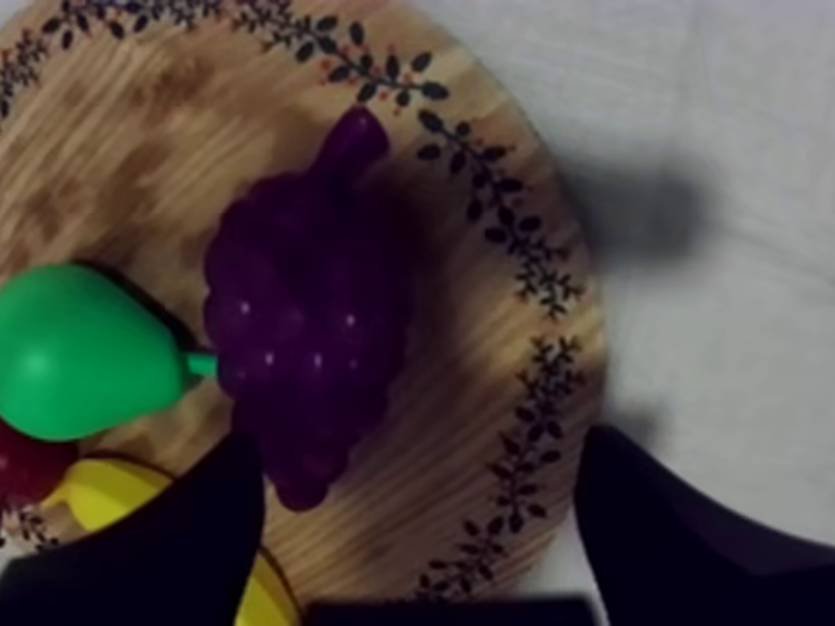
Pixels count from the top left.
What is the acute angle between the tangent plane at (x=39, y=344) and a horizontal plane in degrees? ~28°
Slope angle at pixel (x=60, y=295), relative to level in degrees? ~65°
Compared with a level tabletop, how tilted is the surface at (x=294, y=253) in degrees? ~17°
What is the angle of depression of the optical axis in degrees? ~73°
